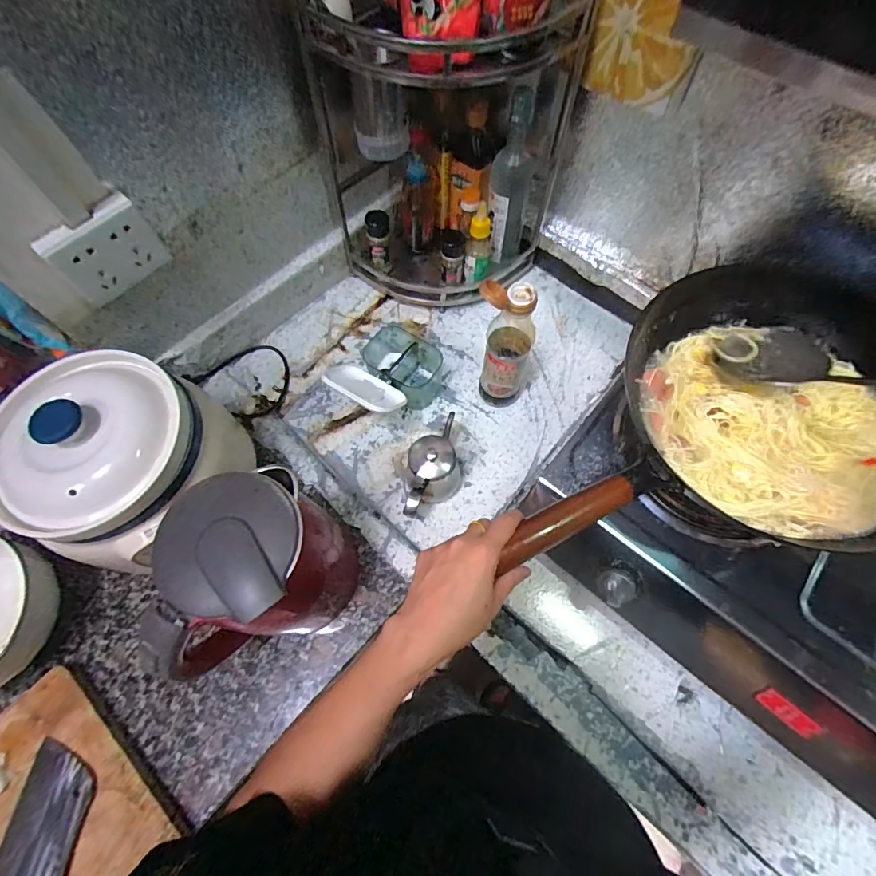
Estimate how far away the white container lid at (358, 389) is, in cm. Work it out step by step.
Edge pixels: (329, 367), (400, 409)
Actual size ≈ 11.7 cm
Size in the image = √((400 - 329)² + (409 - 367)²) = 82 px
Focal length ≈ 450 px
Depth = focal length × actual size / size in the image = 450 × 11.7 / 82 = 64.2 cm
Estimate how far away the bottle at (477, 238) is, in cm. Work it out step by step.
Edge pixels: (482, 202), (475, 285)
Actual size ≈ 13.6 cm
Size in the image = √((482 - 475)² + (285 - 202)²) = 83 px
Depth = focal length × actual size / size in the image = 450 × 13.6 / 83 = 73.7 cm
